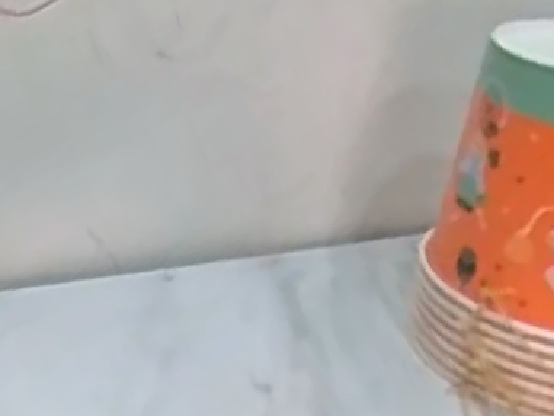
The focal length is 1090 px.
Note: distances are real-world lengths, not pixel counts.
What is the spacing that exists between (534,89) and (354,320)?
18.5cm

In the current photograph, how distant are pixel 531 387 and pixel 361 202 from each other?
211 mm

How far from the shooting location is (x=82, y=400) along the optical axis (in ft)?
1.825

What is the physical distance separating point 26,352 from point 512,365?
257 mm

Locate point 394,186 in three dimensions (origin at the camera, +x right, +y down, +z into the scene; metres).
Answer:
(0.080, -0.015, 0.780)

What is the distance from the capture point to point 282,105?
723 millimetres

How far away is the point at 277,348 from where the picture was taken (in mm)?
628

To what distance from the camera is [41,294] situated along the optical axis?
0.656 m

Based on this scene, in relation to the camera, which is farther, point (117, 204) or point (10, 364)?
point (117, 204)

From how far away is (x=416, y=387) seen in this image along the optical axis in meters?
0.620

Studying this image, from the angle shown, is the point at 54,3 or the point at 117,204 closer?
the point at 54,3

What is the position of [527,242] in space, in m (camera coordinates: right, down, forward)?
(0.125, 0.017, 0.584)

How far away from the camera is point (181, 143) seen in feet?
2.289

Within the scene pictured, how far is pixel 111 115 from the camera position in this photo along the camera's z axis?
26.01 inches

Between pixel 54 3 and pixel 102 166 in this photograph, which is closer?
pixel 54 3

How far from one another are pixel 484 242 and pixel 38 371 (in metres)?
0.245

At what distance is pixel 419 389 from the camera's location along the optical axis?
620mm

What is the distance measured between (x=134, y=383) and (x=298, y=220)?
224 mm

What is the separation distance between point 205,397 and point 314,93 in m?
0.243

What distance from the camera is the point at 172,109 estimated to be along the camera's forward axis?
2.240ft

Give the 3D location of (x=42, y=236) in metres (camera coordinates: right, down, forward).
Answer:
(-0.147, 0.018, 0.675)
